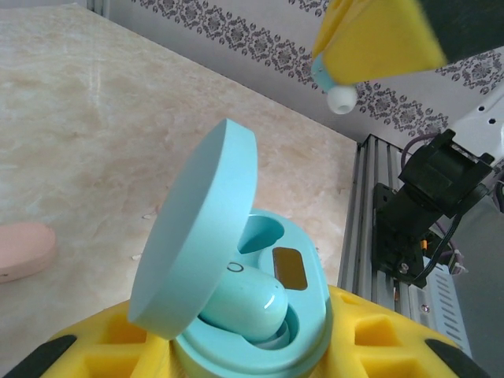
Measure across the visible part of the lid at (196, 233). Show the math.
Actual span ~ 4.7 cm
Endpoints: (151, 330), (246, 128)
Span in pixels = sqrt((246 - 151)**2 + (330 - 128)**2) = 223 px
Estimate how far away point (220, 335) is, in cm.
6.3
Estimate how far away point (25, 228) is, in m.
0.244
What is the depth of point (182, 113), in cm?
50.1
